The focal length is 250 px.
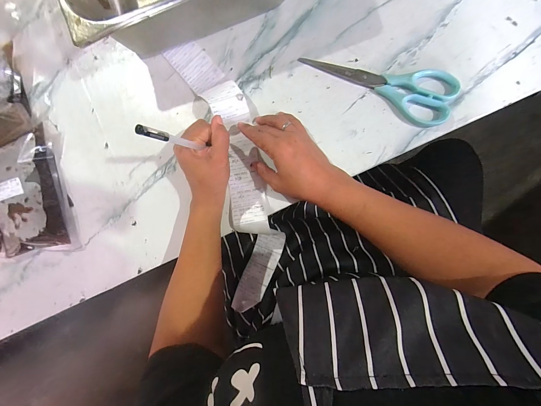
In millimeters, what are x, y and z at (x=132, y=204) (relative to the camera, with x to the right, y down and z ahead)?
(-218, 2, 398)

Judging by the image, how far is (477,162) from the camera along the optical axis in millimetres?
464

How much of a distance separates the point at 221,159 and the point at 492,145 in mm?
1196

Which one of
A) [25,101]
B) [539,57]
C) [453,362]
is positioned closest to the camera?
[453,362]

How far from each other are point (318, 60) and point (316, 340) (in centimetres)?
34.9

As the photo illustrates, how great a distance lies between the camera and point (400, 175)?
0.51m

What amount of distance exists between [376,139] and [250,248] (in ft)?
0.84

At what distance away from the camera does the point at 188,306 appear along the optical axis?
0.31m

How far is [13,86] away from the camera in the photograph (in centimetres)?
40.9

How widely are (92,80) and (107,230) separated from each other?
24.5 centimetres

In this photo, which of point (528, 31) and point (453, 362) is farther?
point (528, 31)

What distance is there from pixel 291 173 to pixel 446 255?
0.18 meters

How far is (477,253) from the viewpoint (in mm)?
247

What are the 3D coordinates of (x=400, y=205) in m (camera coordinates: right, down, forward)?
(0.150, 0.003, 0.293)

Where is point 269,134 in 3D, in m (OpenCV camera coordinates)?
(-0.001, -0.086, 0.319)

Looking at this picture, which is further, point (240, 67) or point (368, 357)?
point (240, 67)

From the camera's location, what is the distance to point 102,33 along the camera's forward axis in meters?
0.30

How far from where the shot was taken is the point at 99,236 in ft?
1.34

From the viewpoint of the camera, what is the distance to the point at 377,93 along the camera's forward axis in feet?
1.13

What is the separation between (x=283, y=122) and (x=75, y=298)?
1.409 feet

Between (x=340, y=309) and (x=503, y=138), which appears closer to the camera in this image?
(x=340, y=309)

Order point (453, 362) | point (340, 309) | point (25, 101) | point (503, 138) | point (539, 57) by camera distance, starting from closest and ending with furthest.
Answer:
1. point (453, 362)
2. point (340, 309)
3. point (539, 57)
4. point (25, 101)
5. point (503, 138)

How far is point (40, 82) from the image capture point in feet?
1.39
